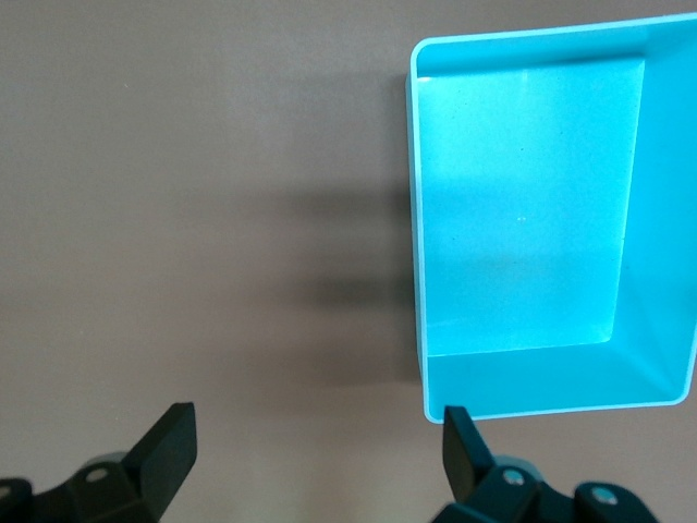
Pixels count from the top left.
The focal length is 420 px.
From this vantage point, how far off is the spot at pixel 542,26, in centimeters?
About 38cm.

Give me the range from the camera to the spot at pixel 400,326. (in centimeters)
Its depth is about 47cm.

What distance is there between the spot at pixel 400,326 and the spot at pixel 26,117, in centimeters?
My estimate is 42cm.

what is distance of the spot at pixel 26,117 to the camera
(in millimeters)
About 395mm.

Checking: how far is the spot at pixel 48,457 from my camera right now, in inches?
Roughly 20in from the viewpoint.

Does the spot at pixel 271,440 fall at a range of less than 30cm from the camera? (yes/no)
no

